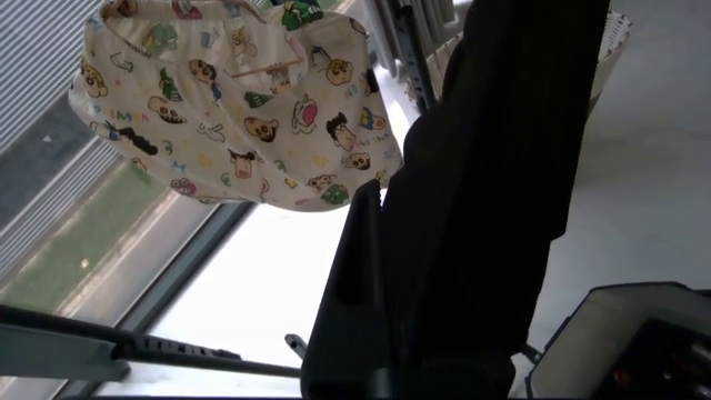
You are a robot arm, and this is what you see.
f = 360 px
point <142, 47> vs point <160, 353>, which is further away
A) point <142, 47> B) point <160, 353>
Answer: B)
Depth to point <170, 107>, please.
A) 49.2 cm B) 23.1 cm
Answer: A)
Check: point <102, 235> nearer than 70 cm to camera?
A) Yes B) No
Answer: B)
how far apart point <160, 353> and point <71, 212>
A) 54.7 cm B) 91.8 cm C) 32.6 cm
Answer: B)
